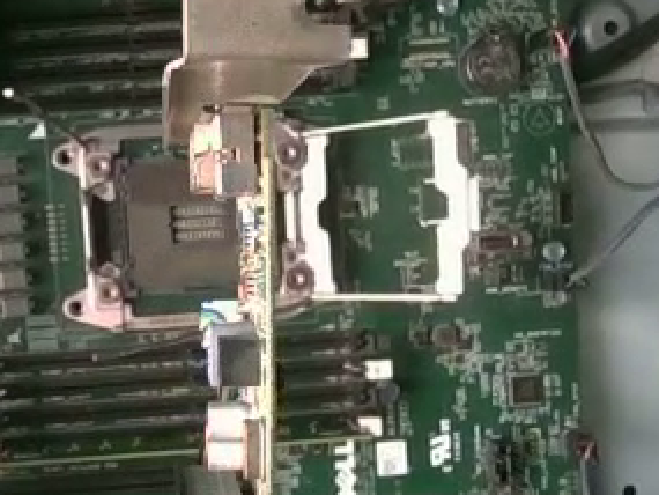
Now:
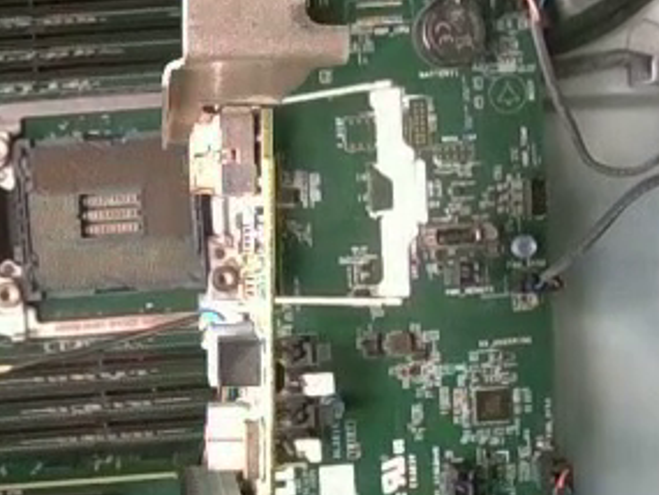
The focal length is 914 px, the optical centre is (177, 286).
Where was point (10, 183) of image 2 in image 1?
[111, 196]
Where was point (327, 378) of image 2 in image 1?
[386, 364]
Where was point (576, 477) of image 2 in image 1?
[600, 452]
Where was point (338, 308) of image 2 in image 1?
[393, 304]
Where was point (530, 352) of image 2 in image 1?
[560, 343]
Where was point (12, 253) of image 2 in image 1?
[112, 256]
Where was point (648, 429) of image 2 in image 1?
out of view
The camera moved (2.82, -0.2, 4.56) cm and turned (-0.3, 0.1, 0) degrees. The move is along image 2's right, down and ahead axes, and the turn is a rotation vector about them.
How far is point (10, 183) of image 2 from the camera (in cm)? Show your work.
Match in image 1: (111, 196)
Lens distortion: small
Without the rotation = (111, 196) rotated by (0.3, -0.1, 0) degrees = (109, 191)
Disparity in x = 109 − 10 = 99 px
Pixels from centre = 109 − 177 = -68 px
Depth = (focal length × move right − pixels from centre × move ahead) / disparity = (914 × 2.82 − (-68) × 4.56) / 99 = (2577.48 − (-310.08)) / 99 = 2887.56 / 99 = 29.2 cm
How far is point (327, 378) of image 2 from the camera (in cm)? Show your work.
Match in image 1: (386, 364)
Lens distortion: small
Without the rotation = (386, 364) rotated by (0.3, -0.1, 0) degrees = (384, 359)
Disparity in x = 384 − 327 = 57 px
Pixels from centre = 384 − 177 = 207 px
Depth = (focal length × move right − pixels from centre × move ahead) / disparity = (914 × 2.82 − 207 × 4.56) / 57 = (2577.48 − 943.92) / 57 = 1633.56 / 57 = 28.7 cm
